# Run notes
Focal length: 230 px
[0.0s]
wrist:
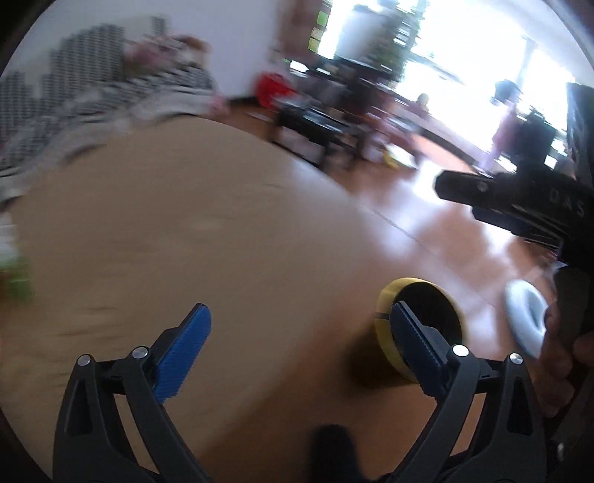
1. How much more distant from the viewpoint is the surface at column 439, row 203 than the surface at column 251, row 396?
1.16 m
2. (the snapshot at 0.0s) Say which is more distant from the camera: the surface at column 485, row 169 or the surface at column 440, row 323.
the surface at column 485, row 169
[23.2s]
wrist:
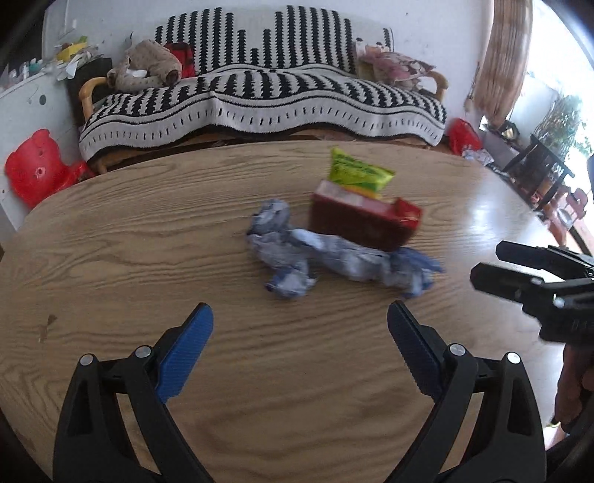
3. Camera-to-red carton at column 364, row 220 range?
0.18 m
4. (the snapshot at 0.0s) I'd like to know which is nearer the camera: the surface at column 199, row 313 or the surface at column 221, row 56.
the surface at column 199, row 313
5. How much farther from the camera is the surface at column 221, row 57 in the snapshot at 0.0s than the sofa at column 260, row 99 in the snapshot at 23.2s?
0.66 m
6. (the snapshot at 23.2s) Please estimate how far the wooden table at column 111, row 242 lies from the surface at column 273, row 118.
0.69 m
